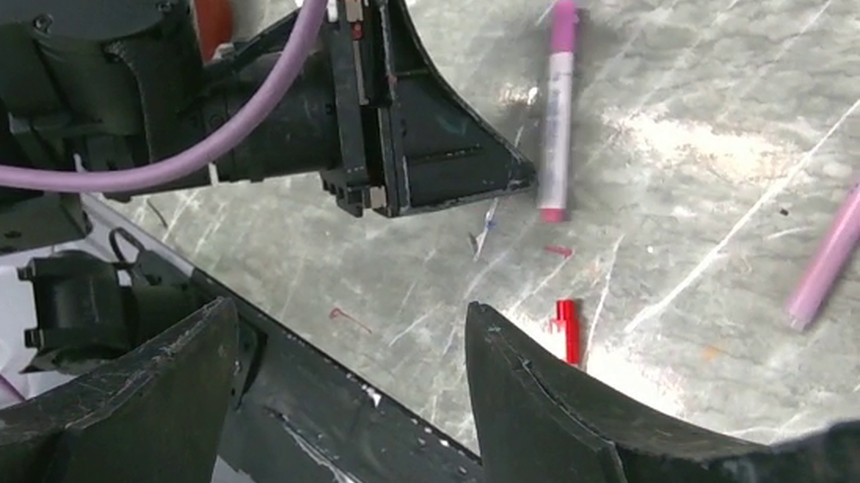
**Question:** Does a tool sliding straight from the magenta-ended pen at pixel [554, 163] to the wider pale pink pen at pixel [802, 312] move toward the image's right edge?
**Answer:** yes

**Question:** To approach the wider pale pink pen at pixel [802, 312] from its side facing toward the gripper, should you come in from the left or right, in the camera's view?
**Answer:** left

